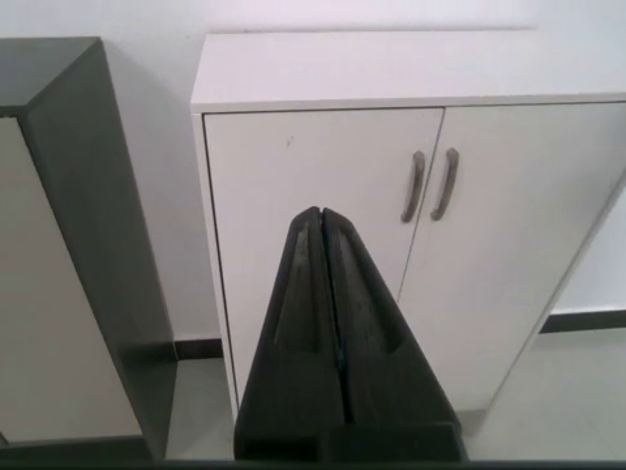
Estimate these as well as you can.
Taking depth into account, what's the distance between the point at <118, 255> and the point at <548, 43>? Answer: 67.9 cm
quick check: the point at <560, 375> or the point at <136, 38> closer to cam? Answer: The point at <136, 38>
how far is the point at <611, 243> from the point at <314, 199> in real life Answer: 86.4 cm
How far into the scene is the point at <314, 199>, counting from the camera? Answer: 47.8 cm
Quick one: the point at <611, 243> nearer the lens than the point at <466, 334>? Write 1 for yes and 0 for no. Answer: 0
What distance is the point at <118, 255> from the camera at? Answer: 62.7 cm
